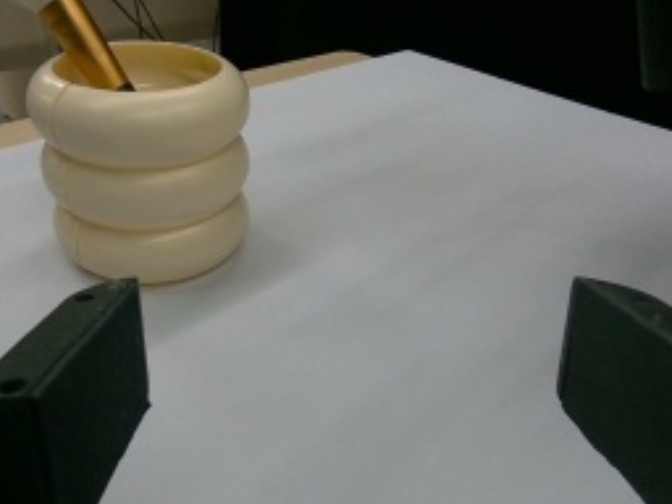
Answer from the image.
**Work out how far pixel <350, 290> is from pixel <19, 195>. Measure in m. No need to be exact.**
Roughly 0.27 m

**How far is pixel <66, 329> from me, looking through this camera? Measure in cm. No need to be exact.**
Roughly 8 cm

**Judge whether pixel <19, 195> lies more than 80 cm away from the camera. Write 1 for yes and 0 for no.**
0

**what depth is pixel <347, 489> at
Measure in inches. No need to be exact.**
Roughly 8 in

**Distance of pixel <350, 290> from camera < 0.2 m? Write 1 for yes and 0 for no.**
0

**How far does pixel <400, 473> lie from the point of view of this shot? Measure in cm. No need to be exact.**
Roughly 22 cm

